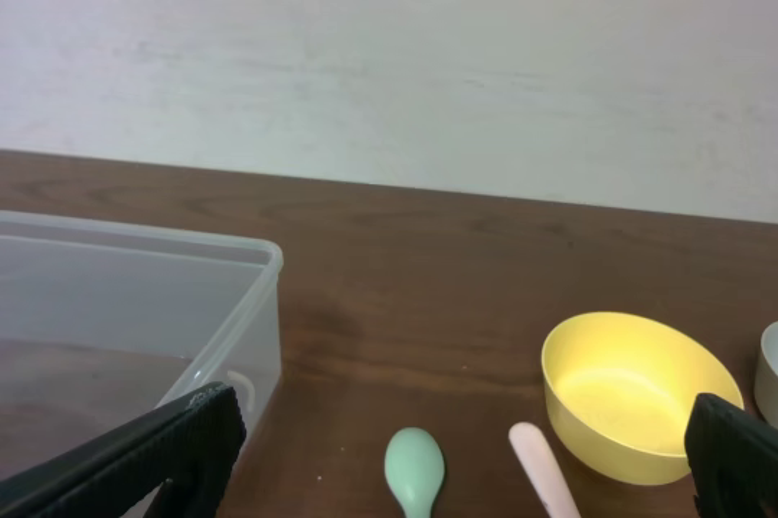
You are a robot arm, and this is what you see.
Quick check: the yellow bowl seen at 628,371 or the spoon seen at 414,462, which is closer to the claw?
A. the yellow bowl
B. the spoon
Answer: B
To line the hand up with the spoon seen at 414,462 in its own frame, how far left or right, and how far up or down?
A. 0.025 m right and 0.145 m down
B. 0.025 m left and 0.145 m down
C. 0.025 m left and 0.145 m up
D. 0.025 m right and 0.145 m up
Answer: B
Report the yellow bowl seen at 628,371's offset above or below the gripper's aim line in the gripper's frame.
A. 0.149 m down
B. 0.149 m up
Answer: A
